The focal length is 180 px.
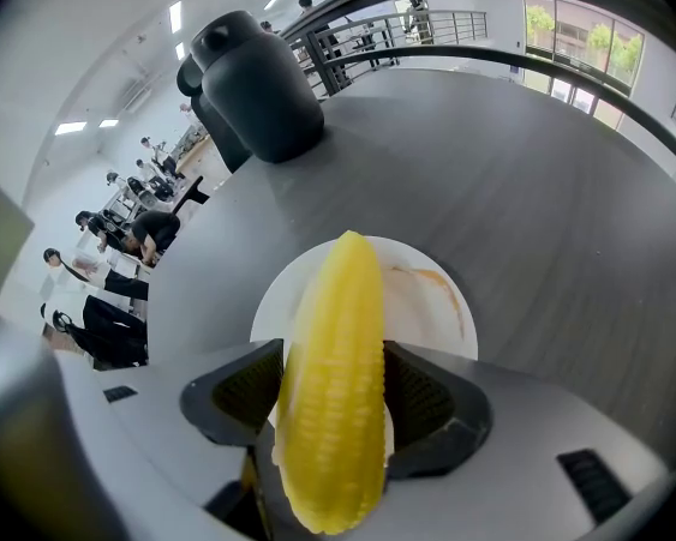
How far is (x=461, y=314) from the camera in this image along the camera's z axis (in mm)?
100

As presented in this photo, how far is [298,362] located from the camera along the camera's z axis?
0.256 feet

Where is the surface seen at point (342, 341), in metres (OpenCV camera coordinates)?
(0.002, 0.032, 0.080)

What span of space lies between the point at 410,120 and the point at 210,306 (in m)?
0.351

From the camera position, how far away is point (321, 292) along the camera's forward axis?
93 mm

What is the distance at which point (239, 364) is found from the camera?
0.207 ft

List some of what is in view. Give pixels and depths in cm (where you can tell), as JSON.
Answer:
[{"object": "corn cob", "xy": [335, 349], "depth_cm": 7.8}, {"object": "plate", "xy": [434, 301], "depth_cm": 11.1}, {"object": "table", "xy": [549, 194]}, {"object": "dark bottle", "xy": [249, 86]}]

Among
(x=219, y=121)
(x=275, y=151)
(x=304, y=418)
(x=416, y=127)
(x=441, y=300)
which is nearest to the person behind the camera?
(x=304, y=418)

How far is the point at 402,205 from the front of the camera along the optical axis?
148 mm

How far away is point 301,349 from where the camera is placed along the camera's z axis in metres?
0.081

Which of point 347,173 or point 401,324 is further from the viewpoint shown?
point 347,173

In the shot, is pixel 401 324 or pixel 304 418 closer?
pixel 304 418

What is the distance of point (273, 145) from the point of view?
225 millimetres

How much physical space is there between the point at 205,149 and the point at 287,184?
136.2 cm

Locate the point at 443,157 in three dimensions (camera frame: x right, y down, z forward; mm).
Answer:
(107, -113, 150)

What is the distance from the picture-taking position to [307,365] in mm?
75

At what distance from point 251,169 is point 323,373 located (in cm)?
35.5

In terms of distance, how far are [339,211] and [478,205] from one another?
0.408 feet
